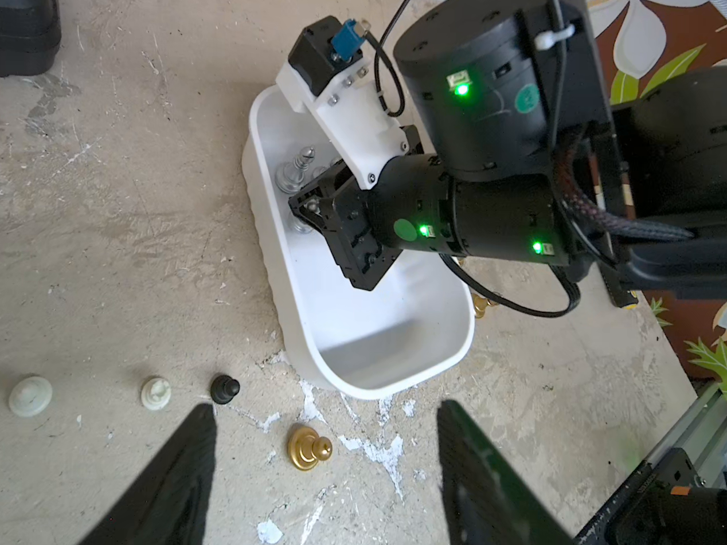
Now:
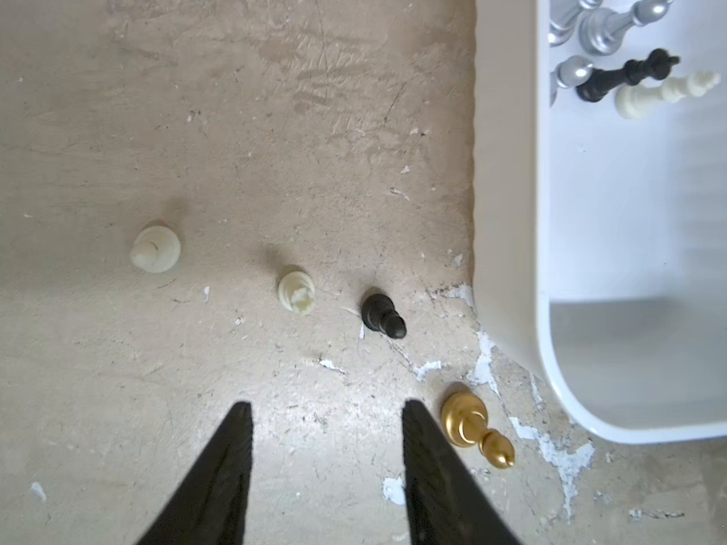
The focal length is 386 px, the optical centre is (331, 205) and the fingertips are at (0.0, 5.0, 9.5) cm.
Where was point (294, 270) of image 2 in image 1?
[152, 378]
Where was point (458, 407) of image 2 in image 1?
[295, 439]
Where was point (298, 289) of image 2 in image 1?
[154, 387]
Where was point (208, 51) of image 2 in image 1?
[60, 242]
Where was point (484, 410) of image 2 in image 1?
[315, 434]
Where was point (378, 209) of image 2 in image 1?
[209, 317]
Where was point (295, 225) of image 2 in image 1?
[147, 345]
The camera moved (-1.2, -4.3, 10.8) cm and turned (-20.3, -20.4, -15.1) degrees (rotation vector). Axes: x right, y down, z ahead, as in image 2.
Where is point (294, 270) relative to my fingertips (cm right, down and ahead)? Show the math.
In image 1: (152, 378)
Lens distortion: small, but non-square pixels can throw off triangulation
Depth ≈ 19.1 cm
Right of the camera ≈ -1.8 cm
Down from the camera ≈ 3.0 cm
From the fingertips = (right, down, depth) - fingertips = (-1.8, 3.0, 19.1) - (0.0, 5.0, 9.5) = (-1.8, -2.0, 9.6) cm
Is that point where the fingertips would close? no
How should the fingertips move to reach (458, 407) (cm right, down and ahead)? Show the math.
In image 1: (295, 439)
Lens distortion: small
Without the rotation = (295, 439) rotated by (20.3, 20.4, 15.1) degrees = (394, 283)
Parallax in y = 283 - 407 = -124 px
Pixels from centre = 283 - 205 = 78 px
Depth = (focal length × move down - pixels from centre × move ahead) / parallax = (386 × (-4.3) - 78 × 10.8) / (-124) = (-1659.8 - 842.4) / (-124) = -2502.2 / (-124) = 20.2 cm
Right of the camera ≈ 6.7 cm
Down from the camera ≈ 9.9 cm
From the fingertips = (right, down, depth) - fingertips = (6.7, 9.9, 20.2) - (0.0, 5.0, 9.5) = (6.7, 4.9, 10.7) cm
Is that point where the fingertips would close? no
